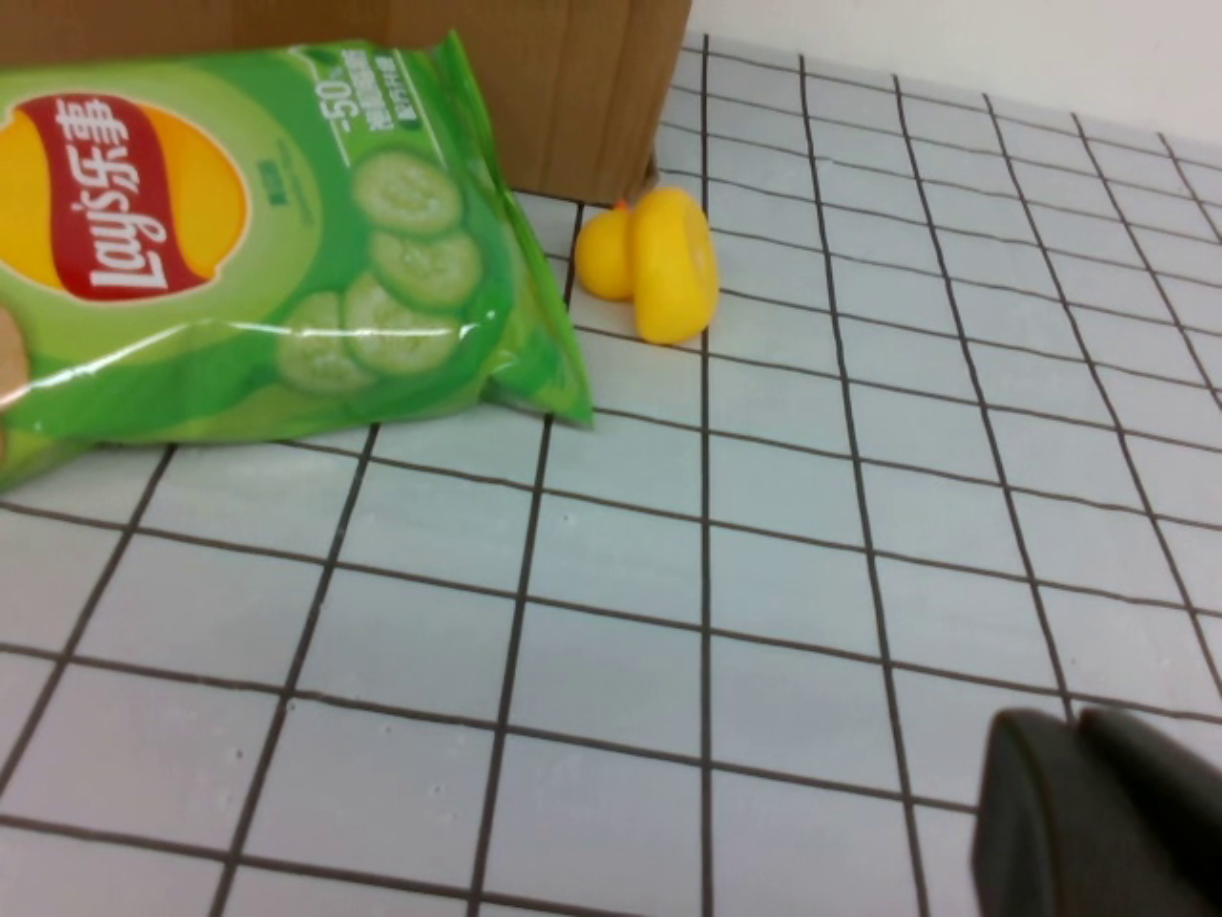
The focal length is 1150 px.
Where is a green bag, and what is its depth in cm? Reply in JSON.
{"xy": [251, 247], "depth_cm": 28.8}
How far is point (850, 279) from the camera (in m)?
0.44
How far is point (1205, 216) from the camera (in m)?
0.54
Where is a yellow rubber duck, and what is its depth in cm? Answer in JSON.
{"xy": [653, 258], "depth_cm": 36.6}
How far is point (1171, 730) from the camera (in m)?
0.31
